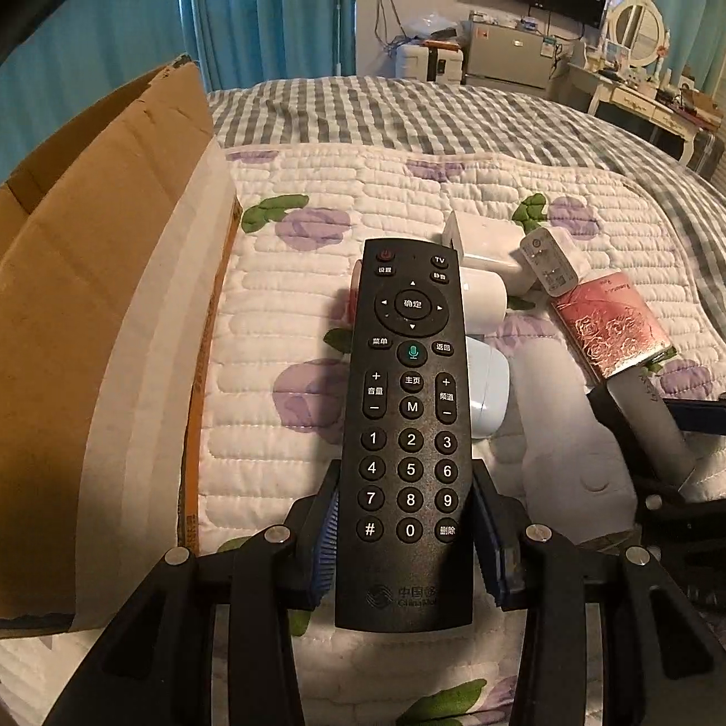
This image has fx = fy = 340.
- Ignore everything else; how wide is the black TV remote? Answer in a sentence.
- I'd put it at 41 mm.
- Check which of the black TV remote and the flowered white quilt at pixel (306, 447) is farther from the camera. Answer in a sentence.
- The flowered white quilt is farther.
